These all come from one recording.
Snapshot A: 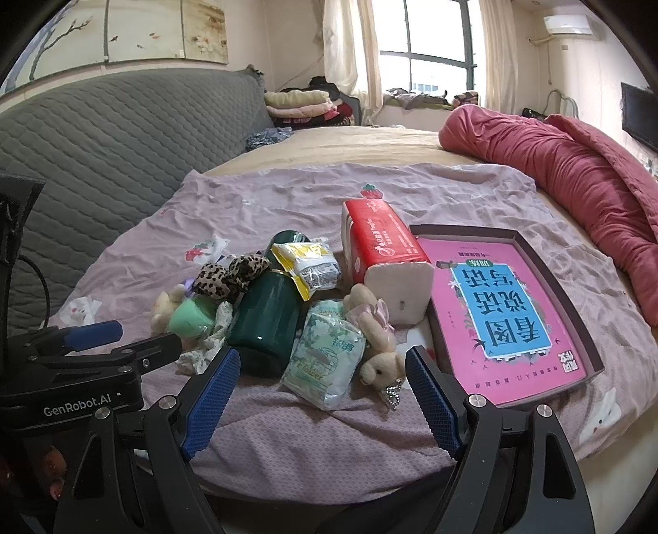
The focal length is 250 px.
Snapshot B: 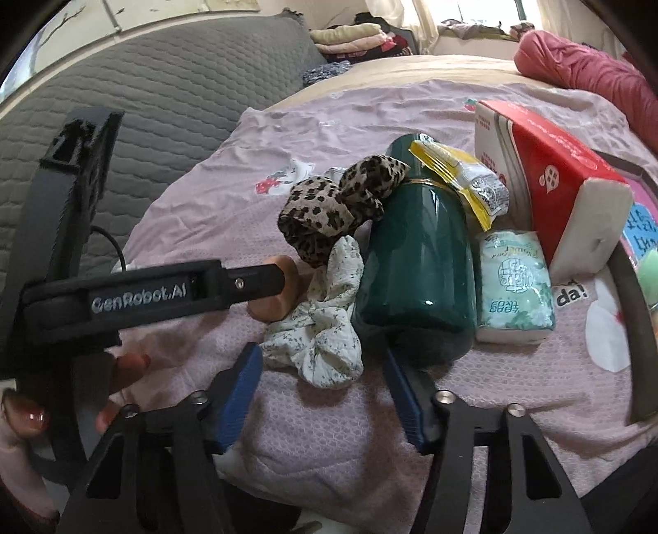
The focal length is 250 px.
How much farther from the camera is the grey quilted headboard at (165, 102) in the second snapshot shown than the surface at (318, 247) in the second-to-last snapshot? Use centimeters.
14.2
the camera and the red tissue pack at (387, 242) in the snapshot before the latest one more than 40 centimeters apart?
nope
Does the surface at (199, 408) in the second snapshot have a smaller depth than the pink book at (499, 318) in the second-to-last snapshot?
yep
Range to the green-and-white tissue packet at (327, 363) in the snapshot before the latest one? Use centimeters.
20.9
